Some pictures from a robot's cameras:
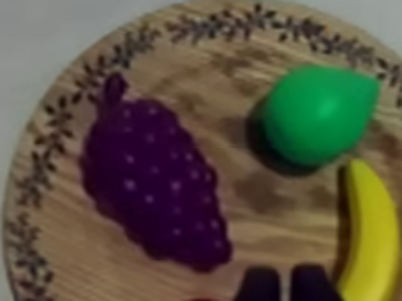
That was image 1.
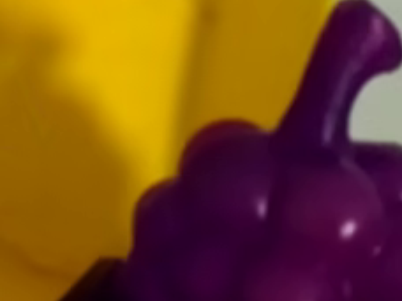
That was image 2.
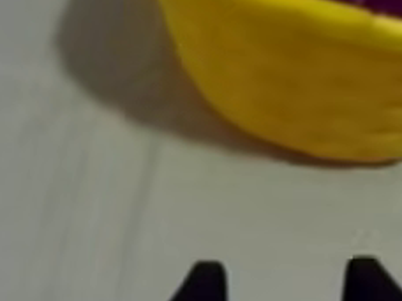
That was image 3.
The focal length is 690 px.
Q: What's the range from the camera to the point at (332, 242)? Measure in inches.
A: 12.2 in
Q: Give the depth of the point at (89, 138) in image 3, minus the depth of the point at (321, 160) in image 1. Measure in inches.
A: -4.1 in
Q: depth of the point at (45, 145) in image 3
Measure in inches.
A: 12.9 in
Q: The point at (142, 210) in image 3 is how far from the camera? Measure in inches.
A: 12.3 in
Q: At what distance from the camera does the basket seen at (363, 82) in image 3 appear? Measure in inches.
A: 10.1 in
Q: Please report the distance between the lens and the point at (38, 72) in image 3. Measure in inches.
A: 13.8 in
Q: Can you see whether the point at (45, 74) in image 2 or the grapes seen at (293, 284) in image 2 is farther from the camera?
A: the point at (45, 74) in image 2
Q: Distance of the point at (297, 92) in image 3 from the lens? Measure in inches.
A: 10.9 in
